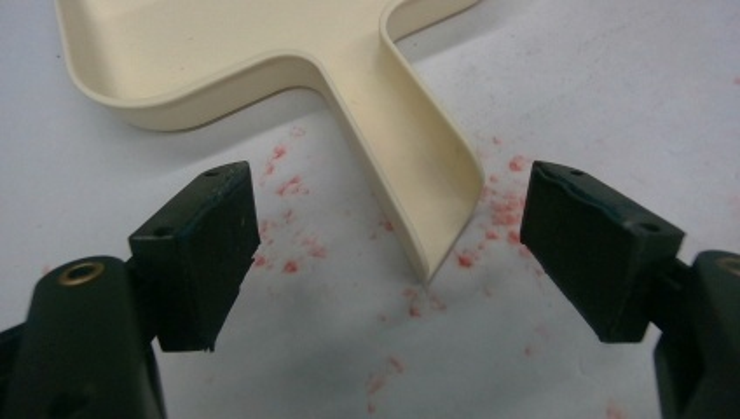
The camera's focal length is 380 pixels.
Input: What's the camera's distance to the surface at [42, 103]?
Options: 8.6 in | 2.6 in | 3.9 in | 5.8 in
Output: 5.8 in
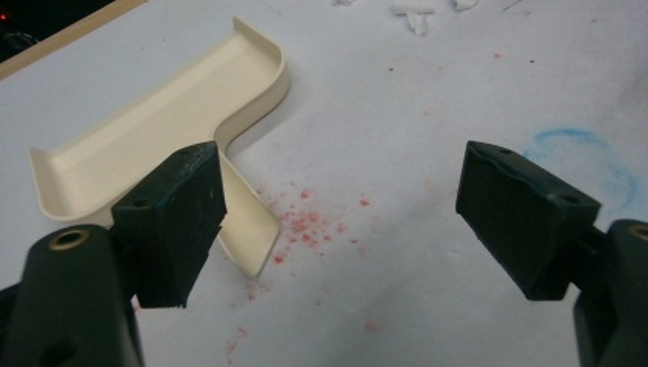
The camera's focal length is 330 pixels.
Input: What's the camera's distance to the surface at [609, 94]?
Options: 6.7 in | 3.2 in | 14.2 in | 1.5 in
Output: 6.7 in
